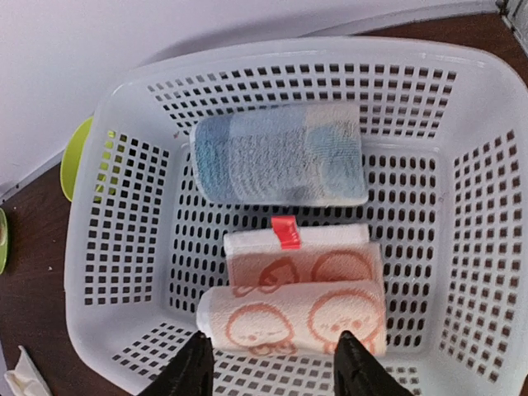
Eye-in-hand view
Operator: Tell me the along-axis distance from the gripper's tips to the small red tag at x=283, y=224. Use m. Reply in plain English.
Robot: In the pointing direction, the distance still to close between the jaws and the small red tag at x=283, y=224 is 0.097 m.
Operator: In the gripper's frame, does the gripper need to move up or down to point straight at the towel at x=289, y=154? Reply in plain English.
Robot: In the tool frame, pointing straight at the towel at x=289, y=154 requires the gripper to move up.
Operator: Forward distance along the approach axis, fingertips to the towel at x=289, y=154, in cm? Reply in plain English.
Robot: Moving straight along its axis, the tool tip reaches the level of the towel at x=289, y=154 after 12.6 cm.
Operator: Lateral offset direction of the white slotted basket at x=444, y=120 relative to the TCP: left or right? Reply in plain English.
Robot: The white slotted basket at x=444, y=120 lies to the gripper's right.
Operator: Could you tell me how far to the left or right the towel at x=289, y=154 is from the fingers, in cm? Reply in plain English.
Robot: With respect to the gripper tips, the lateral displacement of the towel at x=289, y=154 is 1.3 cm right.
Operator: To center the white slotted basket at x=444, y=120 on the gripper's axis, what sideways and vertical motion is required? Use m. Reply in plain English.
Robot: To line the gripper up with the white slotted basket at x=444, y=120 in its own frame, it should move 0.142 m right and 0.067 m up.
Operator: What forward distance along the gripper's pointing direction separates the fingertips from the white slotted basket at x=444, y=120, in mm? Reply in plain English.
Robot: To be level with the white slotted basket at x=444, y=120, the gripper must still advance 139 mm.
